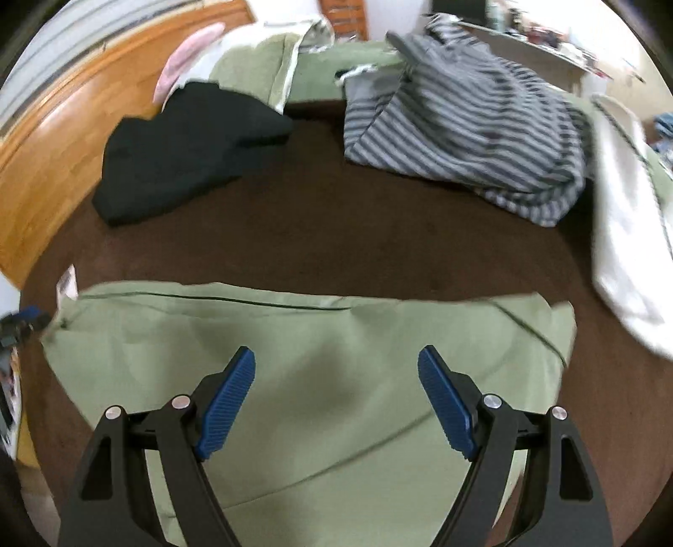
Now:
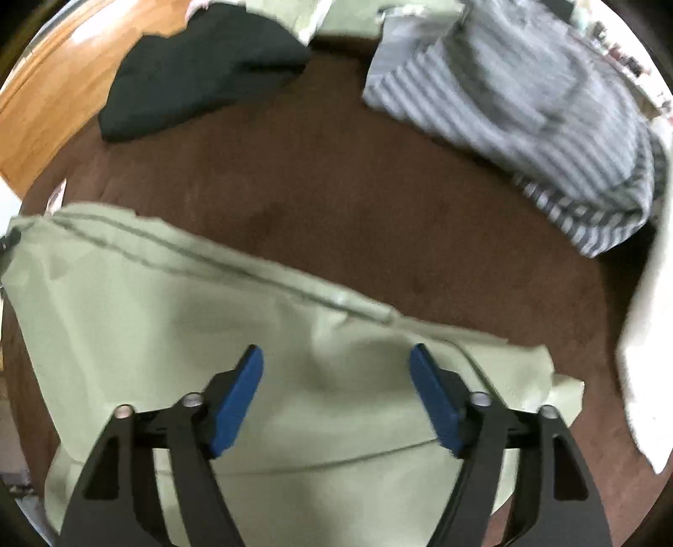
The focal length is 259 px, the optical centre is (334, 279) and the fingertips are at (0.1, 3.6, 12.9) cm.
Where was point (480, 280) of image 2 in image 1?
[474, 268]
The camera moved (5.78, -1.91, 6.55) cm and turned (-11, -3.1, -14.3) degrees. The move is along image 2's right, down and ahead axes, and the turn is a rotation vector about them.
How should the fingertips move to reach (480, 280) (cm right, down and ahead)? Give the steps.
Match in image 1: (474, 268)
Lens distortion: too large to triangulate
Depth by eye: about 17.7 cm
Right of the camera: about 11.3 cm
Down from the camera: about 0.0 cm
From the fingertips = (right, down, depth) - fingertips = (11.3, 0.0, 17.7) - (0.1, 3.6, 12.9) = (11.2, -3.6, 4.8) cm
Between the fingers? no
